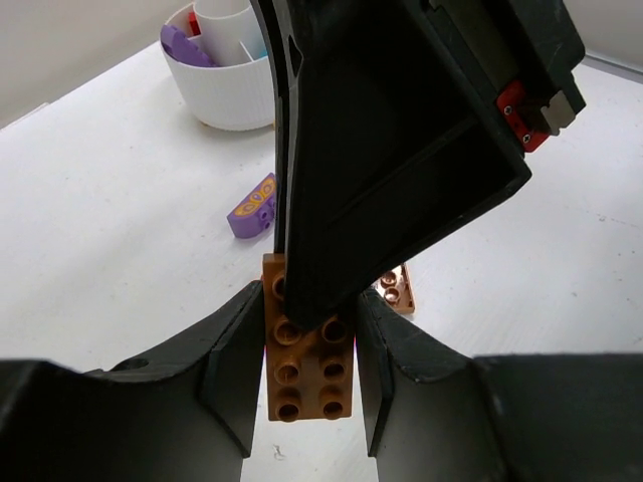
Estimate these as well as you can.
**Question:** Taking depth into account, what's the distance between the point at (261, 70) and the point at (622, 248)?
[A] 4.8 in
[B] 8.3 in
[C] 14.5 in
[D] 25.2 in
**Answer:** C

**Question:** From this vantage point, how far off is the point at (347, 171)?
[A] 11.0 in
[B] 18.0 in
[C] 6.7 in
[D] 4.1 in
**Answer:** D

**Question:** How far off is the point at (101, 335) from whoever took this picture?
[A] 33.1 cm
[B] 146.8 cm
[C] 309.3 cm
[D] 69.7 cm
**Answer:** A

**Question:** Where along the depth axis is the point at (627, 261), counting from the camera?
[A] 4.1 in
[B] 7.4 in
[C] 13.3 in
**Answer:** C

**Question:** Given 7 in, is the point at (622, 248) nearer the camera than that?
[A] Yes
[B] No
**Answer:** B

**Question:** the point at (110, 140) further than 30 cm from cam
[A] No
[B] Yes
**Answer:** B

